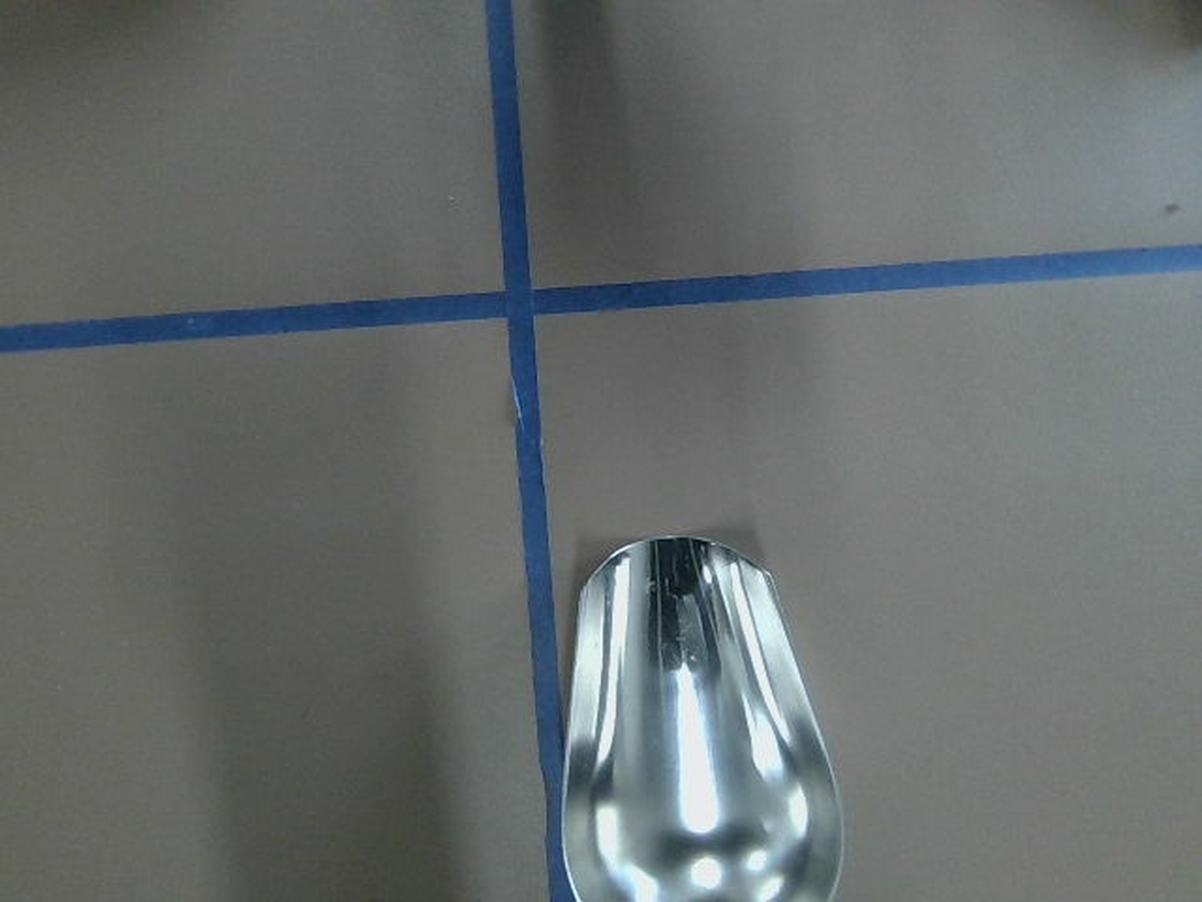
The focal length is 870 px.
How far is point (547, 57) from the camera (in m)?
0.333
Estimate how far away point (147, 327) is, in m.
0.327
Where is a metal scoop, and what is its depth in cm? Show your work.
Location: (699, 784)
Opposite edges: (570, 719), (814, 719)
Size in pixels = 814 − 570 = 244 px
Actual size ≈ 9.2 cm
Depth = focal length × actual size ÷ size in pixels = 870 × 9.2 ÷ 244 = 32.8 cm
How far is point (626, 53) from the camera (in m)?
0.334
